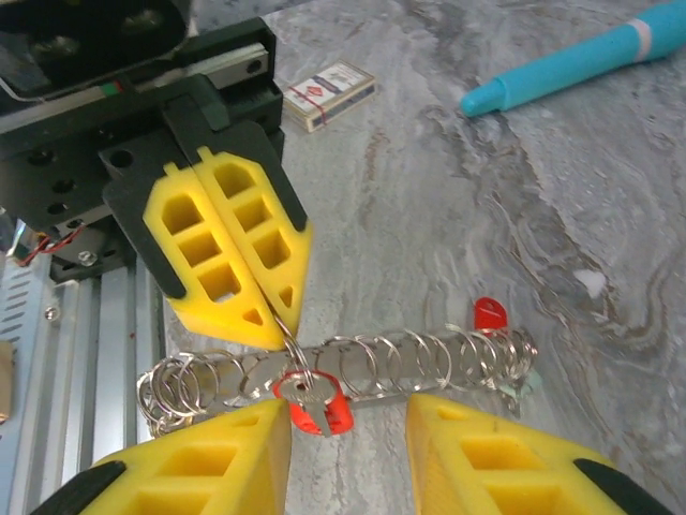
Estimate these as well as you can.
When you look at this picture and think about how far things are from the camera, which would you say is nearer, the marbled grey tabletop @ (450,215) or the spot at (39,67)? the spot at (39,67)
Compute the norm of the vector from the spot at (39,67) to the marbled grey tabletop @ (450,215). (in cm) about 27.6 centimeters
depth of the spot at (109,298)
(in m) about 0.330 meters
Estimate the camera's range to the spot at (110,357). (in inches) about 11.8 inches
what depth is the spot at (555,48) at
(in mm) about 435 millimeters
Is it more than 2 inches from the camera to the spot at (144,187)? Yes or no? yes
